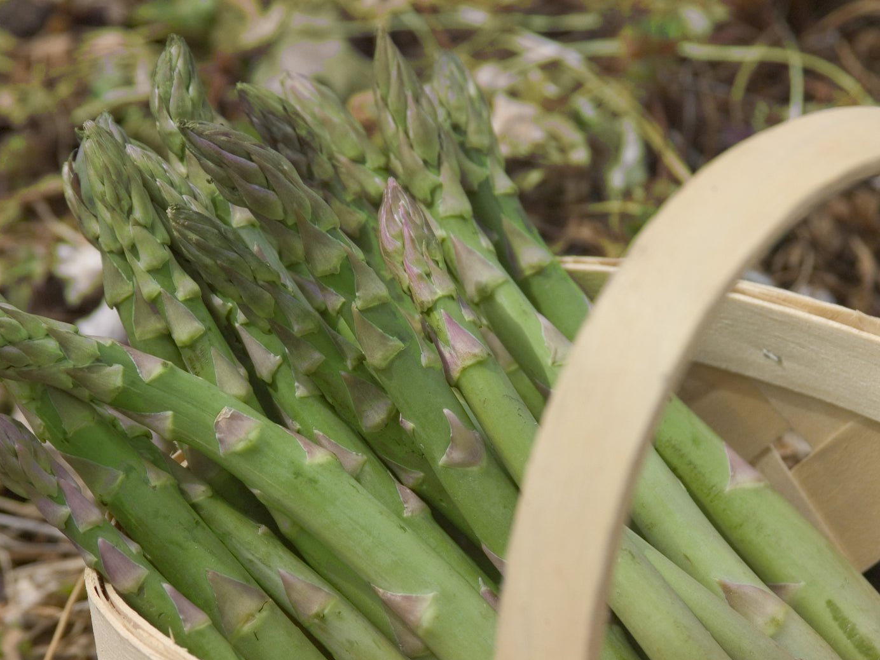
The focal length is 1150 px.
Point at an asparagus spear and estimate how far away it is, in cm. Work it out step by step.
Position in the image: (369, 325)
Opposite edges: (203, 123), (508, 529)
Size in the image = √((508 − 203)² + (529 − 123)²) = 508 px
Actual size ≈ 10.3 cm
Distance from the camera = focal length × actual size ÷ size in the image = 1150 × 10.3 ÷ 508 = 23.3 cm
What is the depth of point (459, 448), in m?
0.228
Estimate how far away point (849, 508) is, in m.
0.286
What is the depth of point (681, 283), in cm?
17.2
